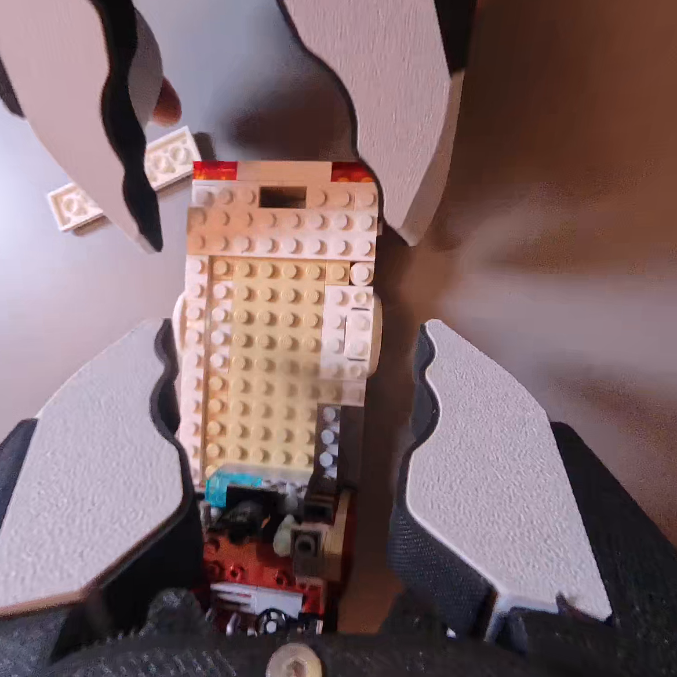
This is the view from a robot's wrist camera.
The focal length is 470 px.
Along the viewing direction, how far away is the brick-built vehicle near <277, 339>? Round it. 16 centimetres
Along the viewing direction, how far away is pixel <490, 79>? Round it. 17 centimetres
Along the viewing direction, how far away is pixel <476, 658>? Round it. 5 centimetres
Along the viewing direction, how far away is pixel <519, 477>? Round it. 8 centimetres
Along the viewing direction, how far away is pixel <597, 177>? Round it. 17 centimetres
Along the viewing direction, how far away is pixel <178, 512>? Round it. 7 centimetres
